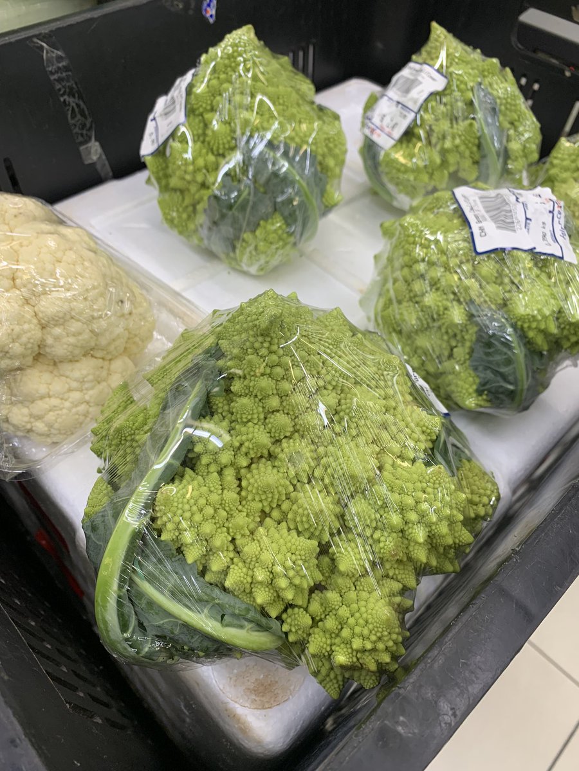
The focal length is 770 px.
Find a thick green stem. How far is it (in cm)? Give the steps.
Position in the image: (139, 522)
Endpoints: (101, 637), (208, 367)
Apparent size = √((208 − 101)² + (637 − 367)²) = 290 px
Physical size ≈ 12.0 cm
Depth = focal length × physical size / apparent size = 770 × 12.0 / 290 = 31.9 cm
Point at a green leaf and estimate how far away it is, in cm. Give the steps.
Position in the image: (159, 563)
Endpoints: (166, 658), (194, 358)
Apparent size = √((194 − 166)² + (658 − 358)²) = 301 px
Physical size ≈ 12.4 cm
Depth = focal length × physical size / apparent size = 770 × 12.4 / 301 = 31.7 cm
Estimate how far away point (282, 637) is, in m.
0.322
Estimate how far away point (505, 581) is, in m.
0.301
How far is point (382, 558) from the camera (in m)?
0.320
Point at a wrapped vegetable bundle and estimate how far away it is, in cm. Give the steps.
Position in the image: (275, 497)
Endpoints: (99, 574), (451, 423)
Apparent size = √((451 − 99)² + (574 − 423)²) = 383 px
Physical size ≈ 16.0 cm
Depth = focal length × physical size / apparent size = 770 × 16.0 / 383 = 32.2 cm
